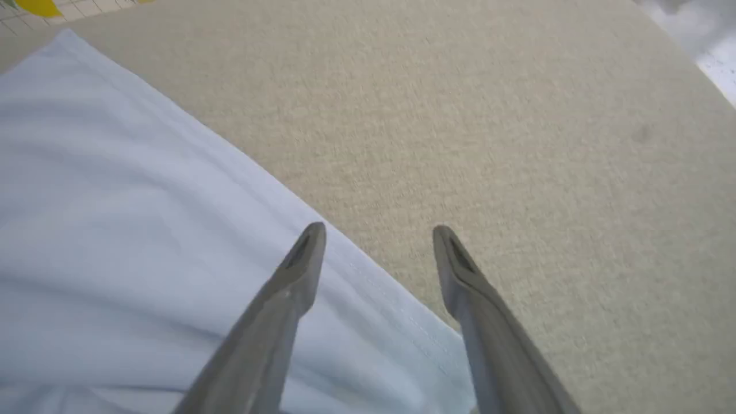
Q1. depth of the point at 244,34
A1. It's about 22.6 cm away.

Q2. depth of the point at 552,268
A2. It's about 14.0 cm away.

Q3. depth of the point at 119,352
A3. It's about 12.3 cm away.

